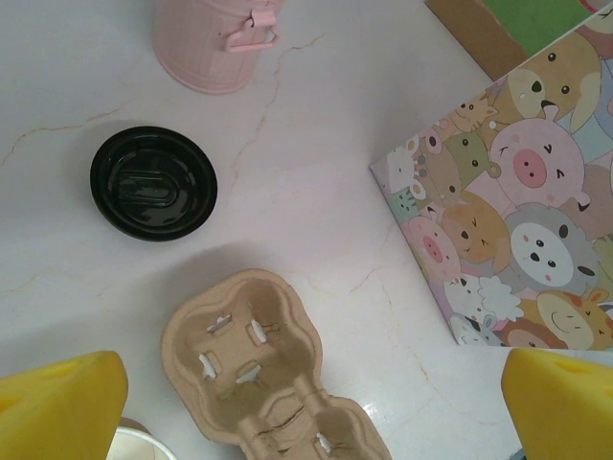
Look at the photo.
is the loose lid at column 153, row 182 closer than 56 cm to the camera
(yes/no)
yes
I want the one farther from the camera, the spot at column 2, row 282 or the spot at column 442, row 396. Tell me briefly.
The spot at column 442, row 396 is more distant.
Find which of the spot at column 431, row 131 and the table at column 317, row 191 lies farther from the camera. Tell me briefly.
the table at column 317, row 191
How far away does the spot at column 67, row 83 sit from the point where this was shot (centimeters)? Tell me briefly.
The depth is 29.3 cm.
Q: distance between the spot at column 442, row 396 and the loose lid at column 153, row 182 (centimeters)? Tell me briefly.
About 33.0 cm, straight-line.
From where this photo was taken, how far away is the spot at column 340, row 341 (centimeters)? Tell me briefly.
About 33.7 cm.
